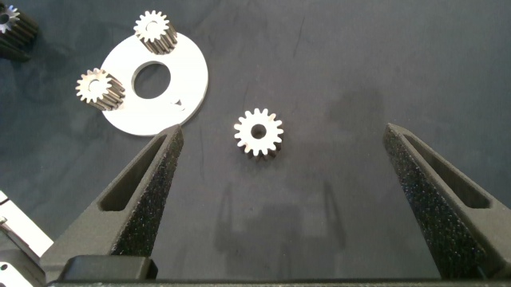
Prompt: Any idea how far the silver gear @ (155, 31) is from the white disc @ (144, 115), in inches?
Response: About 3.8 inches apart.

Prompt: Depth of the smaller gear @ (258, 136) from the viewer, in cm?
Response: About 27.8 centimeters.

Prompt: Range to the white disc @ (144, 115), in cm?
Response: Looks like 30.5 centimeters.

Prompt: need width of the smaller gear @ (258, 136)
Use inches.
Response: About 1.9 inches, judging by the image.

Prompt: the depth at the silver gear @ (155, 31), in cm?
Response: 29.5 centimeters from the camera.

